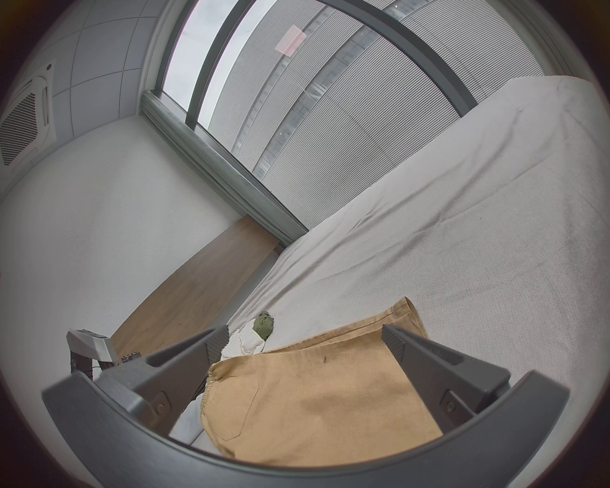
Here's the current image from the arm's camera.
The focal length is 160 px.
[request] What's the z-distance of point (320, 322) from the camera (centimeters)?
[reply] Approx. 29.9 cm
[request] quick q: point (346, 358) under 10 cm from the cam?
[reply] No
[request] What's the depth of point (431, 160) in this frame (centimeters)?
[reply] Approx. 42.3 cm
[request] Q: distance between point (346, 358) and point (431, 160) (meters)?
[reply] Approx. 0.613 m
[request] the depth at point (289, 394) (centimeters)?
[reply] Approx. 18.9 cm
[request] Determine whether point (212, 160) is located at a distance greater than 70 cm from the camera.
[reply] Yes
